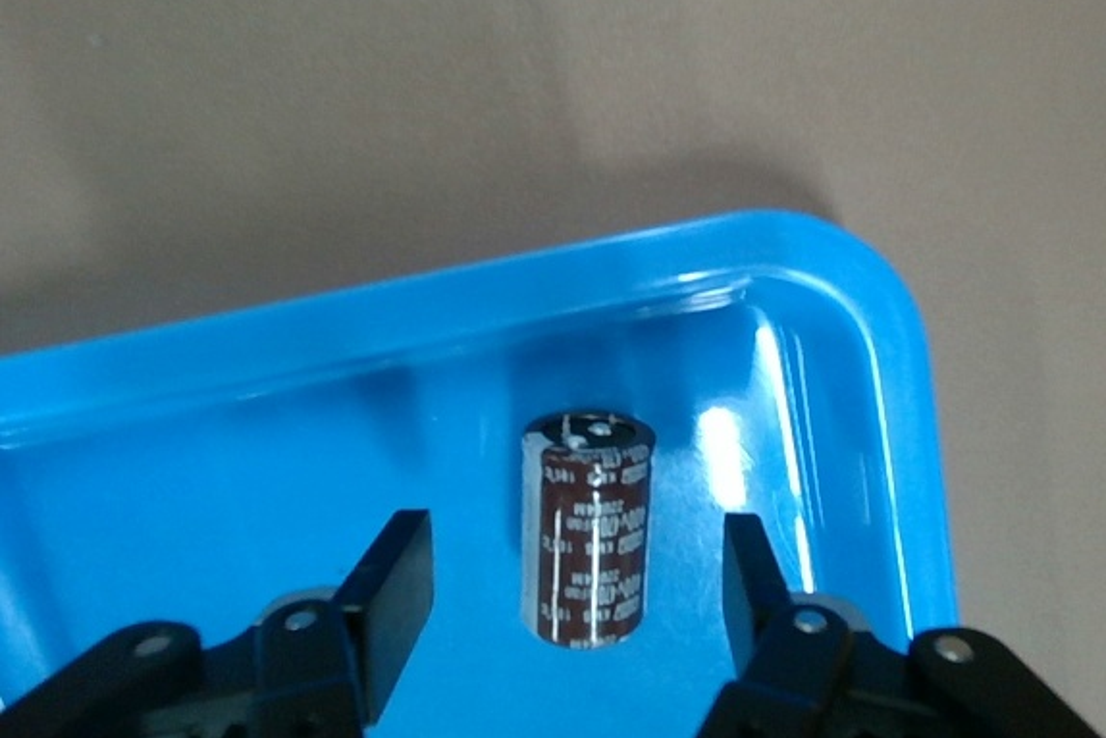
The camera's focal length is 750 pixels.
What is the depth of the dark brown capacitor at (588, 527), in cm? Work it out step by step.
True size ≈ 5.3 cm
Edge pixels: (588, 411), (588, 648)
Size in pixels = 648 − 411 = 237 px
Distance from the camera = focal length × true size ÷ size in pixels = 750 × 5.3 ÷ 237 = 16.8 cm
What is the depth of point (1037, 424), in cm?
19.4
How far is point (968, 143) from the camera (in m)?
0.18
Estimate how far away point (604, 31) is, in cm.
17.1
